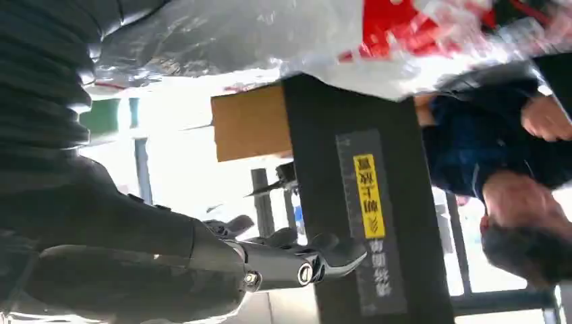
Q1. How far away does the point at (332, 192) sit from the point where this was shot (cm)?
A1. 33.0cm

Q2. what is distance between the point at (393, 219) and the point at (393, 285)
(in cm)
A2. 7.0cm

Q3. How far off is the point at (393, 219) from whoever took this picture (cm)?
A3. 31.7cm

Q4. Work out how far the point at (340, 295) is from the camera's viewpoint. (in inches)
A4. 12.7in

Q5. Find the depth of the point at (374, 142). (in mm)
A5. 325mm

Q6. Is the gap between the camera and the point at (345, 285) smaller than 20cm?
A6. no

